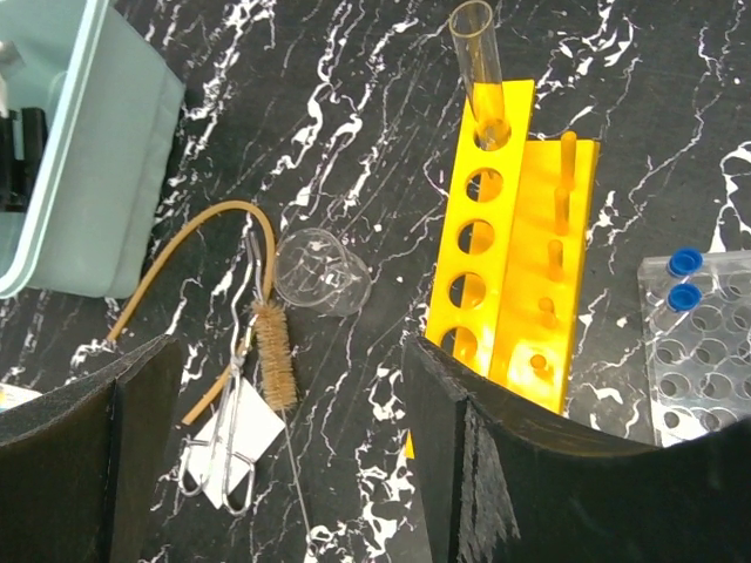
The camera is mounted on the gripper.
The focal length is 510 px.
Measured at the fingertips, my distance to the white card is 30 centimeters.
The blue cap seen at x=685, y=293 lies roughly 22 centimeters from the fingertips.
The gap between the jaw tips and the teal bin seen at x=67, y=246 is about 34 centimeters.
